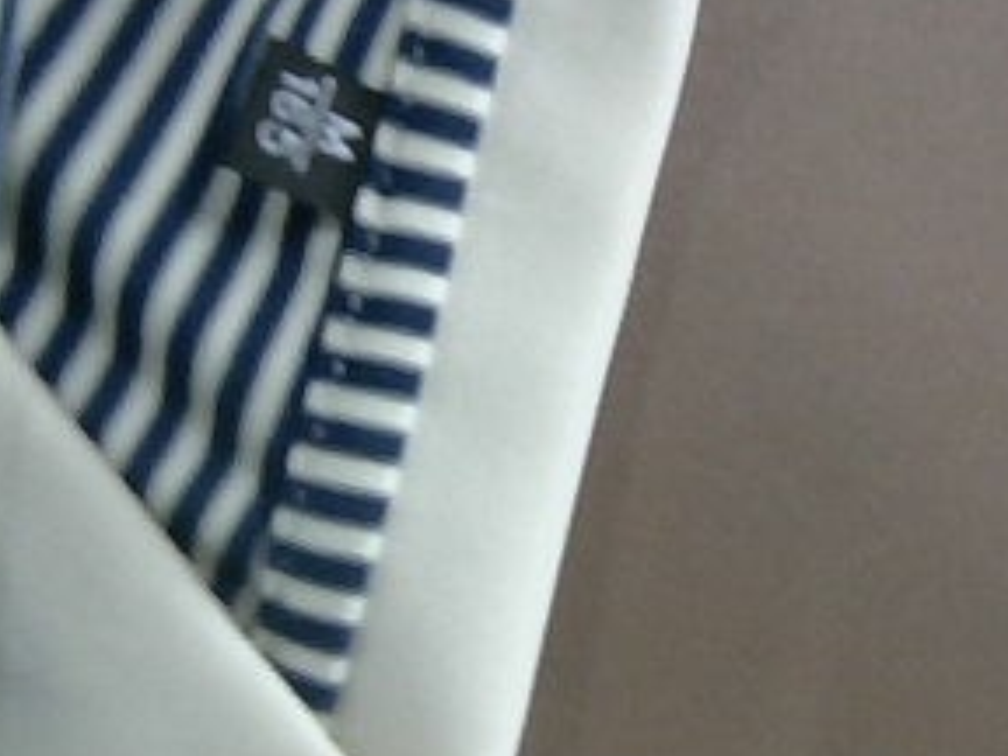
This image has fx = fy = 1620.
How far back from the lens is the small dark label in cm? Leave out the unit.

16.3

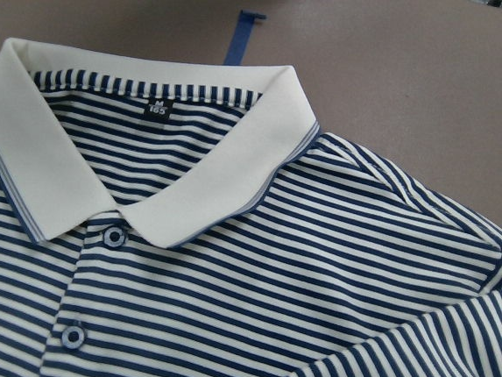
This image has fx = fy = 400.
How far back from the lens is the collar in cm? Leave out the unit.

20.8

